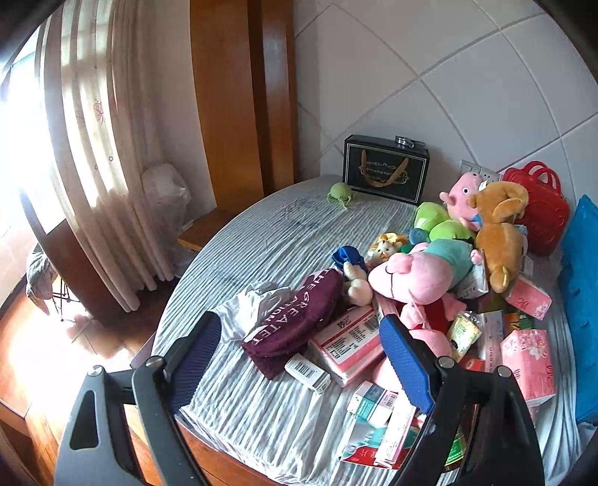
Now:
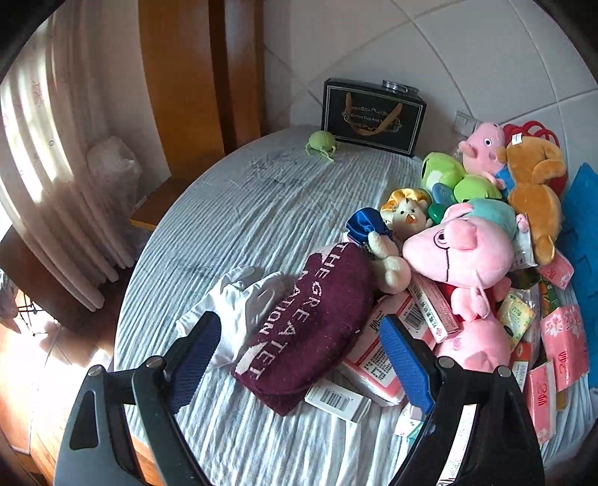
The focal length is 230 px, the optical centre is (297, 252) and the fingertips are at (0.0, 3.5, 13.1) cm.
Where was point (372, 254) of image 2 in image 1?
[346, 277]
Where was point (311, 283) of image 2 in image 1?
[304, 293]
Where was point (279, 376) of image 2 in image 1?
[269, 343]
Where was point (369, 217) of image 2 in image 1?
[347, 252]
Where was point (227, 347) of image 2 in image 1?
[242, 329]
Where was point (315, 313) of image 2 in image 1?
[302, 311]
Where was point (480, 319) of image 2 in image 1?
[420, 328]
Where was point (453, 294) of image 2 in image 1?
[402, 309]
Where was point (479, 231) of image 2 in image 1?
[415, 261]
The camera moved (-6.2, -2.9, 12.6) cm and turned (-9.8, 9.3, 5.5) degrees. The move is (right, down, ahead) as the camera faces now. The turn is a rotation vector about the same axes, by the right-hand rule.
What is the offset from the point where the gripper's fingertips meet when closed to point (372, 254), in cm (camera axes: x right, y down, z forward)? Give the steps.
Match in image 1: (346, 277)
Lens distortion: small
Without the rotation = (346, 277) rotated by (9.8, -9.3, -5.5) degrees = (308, 234)
Shift in x = 308 − 372 = -64 px
Pixels from centre = 308 − 297 = 11 px
Depth = (focal length × move right − pixels from centre × move ahead) ÷ shift = (230 × (-6.2) − 11 × 12.6) ÷ (-64) = (-1426 − 138.6) ÷ (-64) = -1564.6 ÷ (-64) = 24.4 cm
Right of the camera ≈ 8.3 cm
Down from the camera ≈ 0.2 cm
From the fingertips = (right, down, depth) − fingertips = (8.3, 0.2, 24.4) − (0.0, 3.5, 13.1) = (8.3, -3.3, 11.3) cm
Between the fingers? no
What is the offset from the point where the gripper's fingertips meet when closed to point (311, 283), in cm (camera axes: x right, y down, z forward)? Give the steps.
Match in image 1: (304, 293)
Lens distortion: small
Without the rotation = (304, 293) rotated by (9.8, -9.3, -5.5) degrees = (269, 254)
Shift in x = 269 − 311 = -42 px
Pixels from centre = 269 − 297 = -28 px
Depth = (focal length × move right − pixels from centre × move ahead) ÷ shift = (230 × (-6.2) − (-28) × 12.6) ÷ (-42) = (-1426 − (-352.8)) ÷ (-42) = -1073.2 ÷ (-42) = 25.6 cm
Right of the camera = (x − centre x) × depth ÷ focal length = (311 − 297) × 25.6 ÷ 230 = 1.6 cm
Down from the camera = (y − centre y) × depth ÷ focal length = (283 − 252) × 25.6 ÷ 230 = 3.5 cm
From the fingertips = (right, down, depth) − fingertips = (1.6, 3.5, 25.6) − (0.0, 3.5, 13.1) = (1.6, 0.0, 12.5) cm
Between the fingers? no
